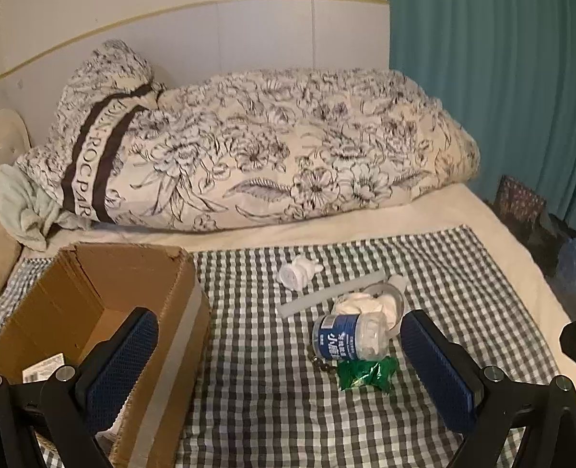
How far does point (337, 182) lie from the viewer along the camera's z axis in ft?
2.012

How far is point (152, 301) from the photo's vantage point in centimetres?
41.3

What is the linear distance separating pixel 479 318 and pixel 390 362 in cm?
18.7

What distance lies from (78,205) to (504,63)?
6.258 ft

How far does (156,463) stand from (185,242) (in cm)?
46.6

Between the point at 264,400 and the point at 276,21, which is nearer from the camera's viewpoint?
the point at 264,400

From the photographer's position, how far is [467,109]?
124.1 centimetres

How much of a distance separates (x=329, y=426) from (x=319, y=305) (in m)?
0.201

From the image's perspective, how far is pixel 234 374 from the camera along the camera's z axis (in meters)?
0.365

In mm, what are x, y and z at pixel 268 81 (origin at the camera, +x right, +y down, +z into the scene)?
(-53, -426, 751)

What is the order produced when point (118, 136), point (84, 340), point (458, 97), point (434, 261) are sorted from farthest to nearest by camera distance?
point (458, 97), point (118, 136), point (434, 261), point (84, 340)

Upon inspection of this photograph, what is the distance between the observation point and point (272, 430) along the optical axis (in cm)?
29.9

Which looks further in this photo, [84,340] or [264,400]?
[84,340]

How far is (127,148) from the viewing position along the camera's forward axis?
55.3 centimetres

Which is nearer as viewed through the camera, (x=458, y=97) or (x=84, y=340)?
(x=84, y=340)

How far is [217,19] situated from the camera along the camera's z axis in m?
0.968

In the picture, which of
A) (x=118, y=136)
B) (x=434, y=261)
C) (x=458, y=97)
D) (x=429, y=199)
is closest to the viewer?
(x=434, y=261)

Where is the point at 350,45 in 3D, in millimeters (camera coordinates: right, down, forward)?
(272, -797, 1052)

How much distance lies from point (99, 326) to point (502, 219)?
2004 millimetres

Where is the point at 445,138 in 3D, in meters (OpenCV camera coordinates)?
(0.431, -0.256, 0.692)

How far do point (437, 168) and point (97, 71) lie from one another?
1062 mm

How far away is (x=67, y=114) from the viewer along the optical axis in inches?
25.83

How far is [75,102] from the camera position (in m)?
0.654
